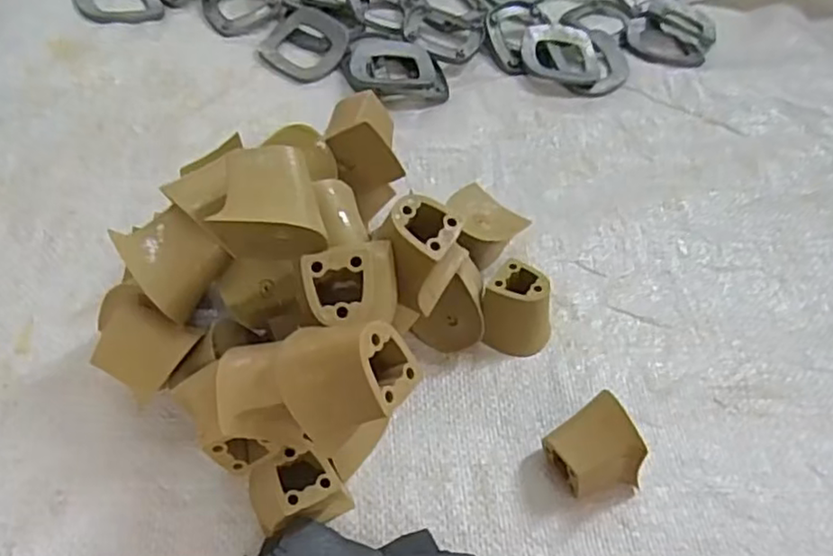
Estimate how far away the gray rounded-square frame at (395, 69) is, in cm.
48.3
